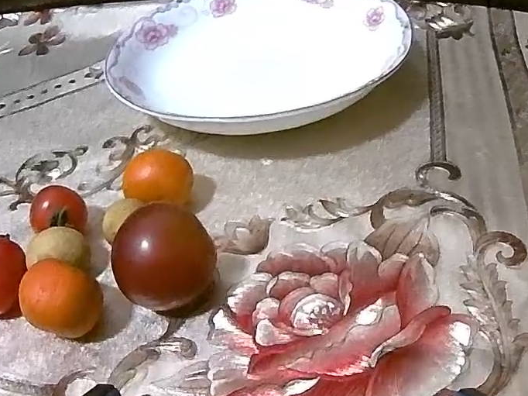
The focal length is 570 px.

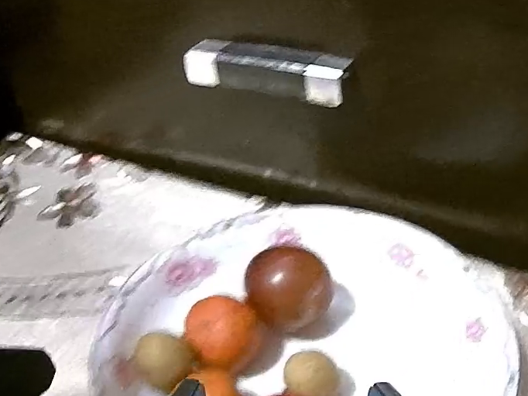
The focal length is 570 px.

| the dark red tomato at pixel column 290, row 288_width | 4 cm |
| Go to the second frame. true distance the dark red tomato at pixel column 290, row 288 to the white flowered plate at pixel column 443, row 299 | 7 cm |
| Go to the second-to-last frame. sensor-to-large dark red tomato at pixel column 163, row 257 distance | 21 cm |
